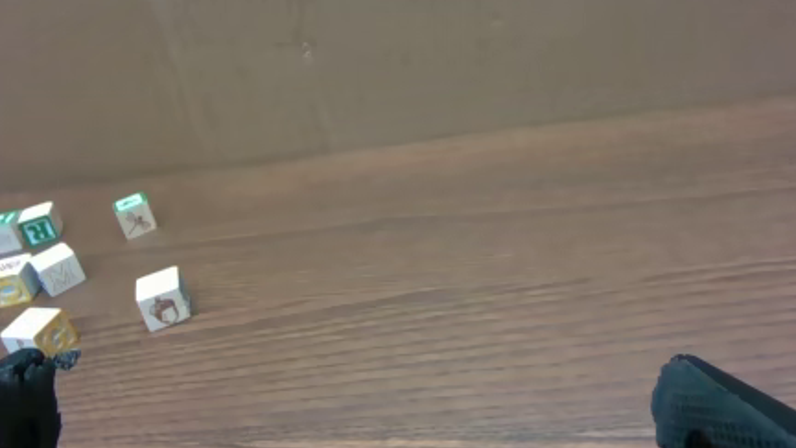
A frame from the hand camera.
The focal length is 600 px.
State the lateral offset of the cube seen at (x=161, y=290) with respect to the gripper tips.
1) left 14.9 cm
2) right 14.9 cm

1

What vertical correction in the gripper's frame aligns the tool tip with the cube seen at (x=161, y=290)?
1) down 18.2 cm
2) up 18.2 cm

1

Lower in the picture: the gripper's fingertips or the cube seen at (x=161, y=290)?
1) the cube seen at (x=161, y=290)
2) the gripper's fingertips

2

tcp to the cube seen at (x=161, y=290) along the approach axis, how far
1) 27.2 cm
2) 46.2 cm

1

